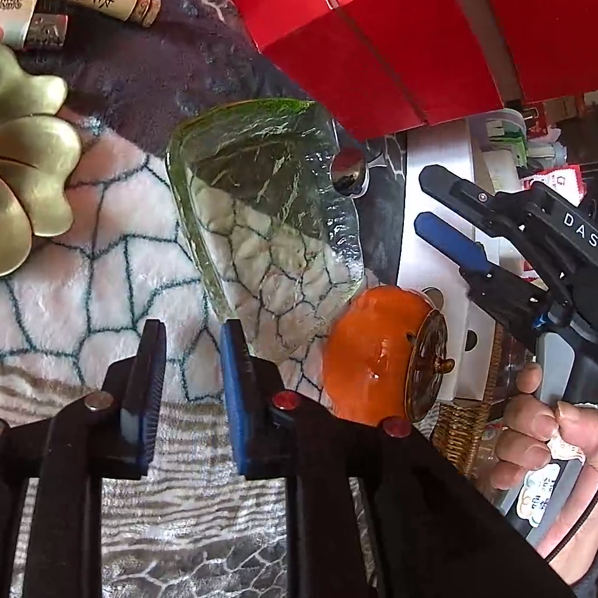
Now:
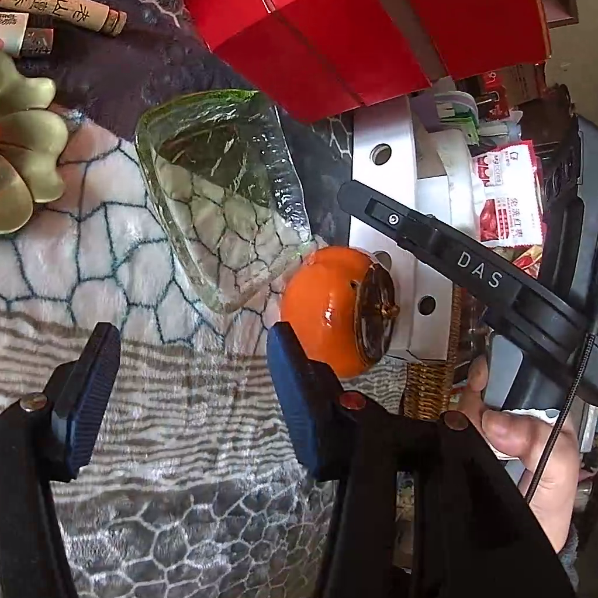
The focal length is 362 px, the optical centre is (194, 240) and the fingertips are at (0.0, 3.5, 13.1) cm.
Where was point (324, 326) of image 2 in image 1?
[372, 378]
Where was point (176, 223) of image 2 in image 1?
[212, 261]
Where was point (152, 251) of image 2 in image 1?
[181, 296]
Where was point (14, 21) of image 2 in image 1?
[18, 6]
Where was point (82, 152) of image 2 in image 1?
[99, 171]
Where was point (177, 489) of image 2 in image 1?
[190, 547]
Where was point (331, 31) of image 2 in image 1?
[401, 35]
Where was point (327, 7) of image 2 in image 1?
[399, 7]
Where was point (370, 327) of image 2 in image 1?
[421, 380]
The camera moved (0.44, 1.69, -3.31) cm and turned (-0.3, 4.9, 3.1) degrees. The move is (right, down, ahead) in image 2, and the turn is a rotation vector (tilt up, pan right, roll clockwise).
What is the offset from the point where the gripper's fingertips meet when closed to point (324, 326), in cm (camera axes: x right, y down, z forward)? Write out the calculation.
Same point in image 1: (372, 378)
Lens distortion: too large to triangulate
Estimated depth ≈ 19.8 cm
Right of the camera ≈ 7.6 cm
Down from the camera ≈ 5.0 cm
Offset = (right, down, depth) - fingertips = (7.6, 5.0, 19.8) - (0.0, 3.5, 13.1) = (7.6, 1.5, 6.7) cm
Between the fingers? no
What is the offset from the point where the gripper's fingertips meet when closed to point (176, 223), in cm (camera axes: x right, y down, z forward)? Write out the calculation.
Same point in image 1: (212, 261)
Lens distortion: small
Without the rotation = (212, 261) rotated by (0.3, -4.9, -3.1) degrees = (182, 259)
Disparity in y = 259 - 223 = 36 px
Pixels from centre = 259 - 240 = 19 px
Depth = (focal length * move down - pixels from centre * move ahead) / disparity = (362 * 1.69 - 19 * (-3.31)) / 36 = (611.78 - (-62.89)) / 36 = 674.67 / 36 = 18.7 cm
Right of the camera = (x - centre x) * depth / focal length = (176 - 194) * 18.7 / 362 = -0.9 cm
Down from the camera = (y - centre y) * depth / focal length = (223 - 240) * 18.7 / 362 = -0.9 cm
Offset = (right, down, depth) - fingertips = (-0.9, -0.9, 18.7) - (0.0, 3.5, 13.1) = (-0.9, -4.4, 5.6) cm
Between the fingers? no
